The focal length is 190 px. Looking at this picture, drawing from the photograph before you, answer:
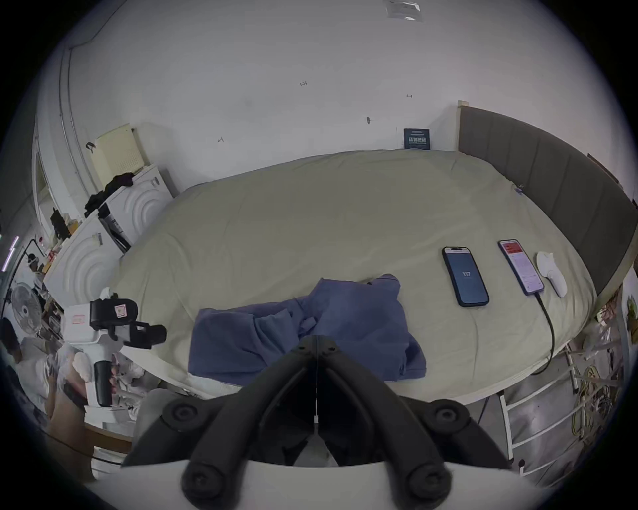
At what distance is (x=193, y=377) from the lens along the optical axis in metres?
0.287

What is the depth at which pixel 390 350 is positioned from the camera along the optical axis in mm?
196

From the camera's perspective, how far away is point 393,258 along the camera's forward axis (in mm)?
379

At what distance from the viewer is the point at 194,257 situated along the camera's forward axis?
510mm

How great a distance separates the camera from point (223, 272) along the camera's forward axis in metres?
0.437

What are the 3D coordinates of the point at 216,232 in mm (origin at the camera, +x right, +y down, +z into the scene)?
(-349, -77, 581)

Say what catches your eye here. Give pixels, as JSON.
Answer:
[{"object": "shirt", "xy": [310, 332]}]

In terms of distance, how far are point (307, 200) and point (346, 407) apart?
0.605 m

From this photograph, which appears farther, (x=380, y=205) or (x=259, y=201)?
(x=259, y=201)

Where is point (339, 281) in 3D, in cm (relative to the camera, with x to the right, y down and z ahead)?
(3.2, 4.2, 29.9)

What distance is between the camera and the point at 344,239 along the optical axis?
17.47 inches

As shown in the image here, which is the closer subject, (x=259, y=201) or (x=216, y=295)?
(x=216, y=295)

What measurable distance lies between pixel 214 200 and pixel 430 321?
972mm

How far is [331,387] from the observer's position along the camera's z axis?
2.84 inches

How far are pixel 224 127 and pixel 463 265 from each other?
1.430 m

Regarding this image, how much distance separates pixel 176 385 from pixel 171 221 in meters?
0.810

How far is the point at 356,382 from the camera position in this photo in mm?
61

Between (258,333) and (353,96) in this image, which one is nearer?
(258,333)
